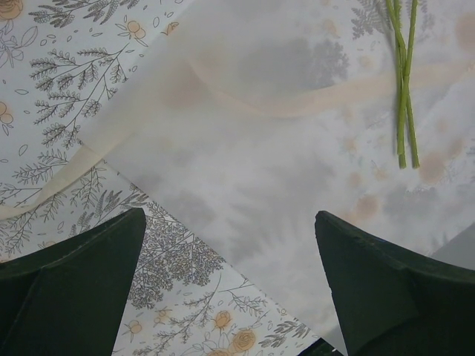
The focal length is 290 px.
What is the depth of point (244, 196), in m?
0.31
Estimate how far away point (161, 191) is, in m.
0.29
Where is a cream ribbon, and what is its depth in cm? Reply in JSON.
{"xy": [314, 101], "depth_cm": 31.9}
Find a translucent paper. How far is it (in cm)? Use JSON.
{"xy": [253, 120], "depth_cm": 30.5}
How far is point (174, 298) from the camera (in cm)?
30.9
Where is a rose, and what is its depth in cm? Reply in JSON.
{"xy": [245, 339], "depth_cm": 33.5}
